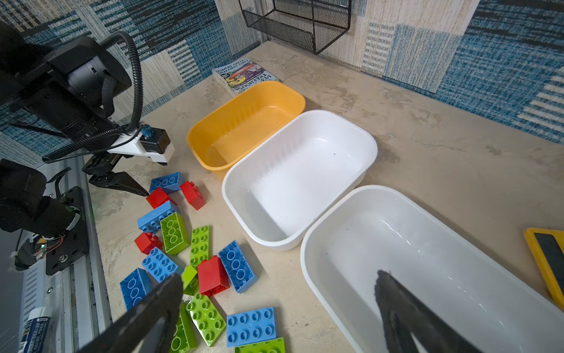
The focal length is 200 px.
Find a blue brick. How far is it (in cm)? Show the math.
Position in the image: (241, 275)
Endpoints: (227, 272), (246, 261)
Apparent size = sqrt((246 - 227)^2 + (272 - 261)^2) = 22 px
True size ≈ 3.2 cm
Distance from the camera = focal length * true size / apparent size = 200 * 3.2 / 22 = 29.1 cm
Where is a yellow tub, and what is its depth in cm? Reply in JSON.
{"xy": [228, 134], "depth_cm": 48.6}
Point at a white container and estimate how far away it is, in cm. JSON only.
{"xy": [285, 184], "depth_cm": 37.9}
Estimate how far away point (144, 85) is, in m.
0.647
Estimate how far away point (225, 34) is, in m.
0.714
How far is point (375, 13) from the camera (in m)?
0.463
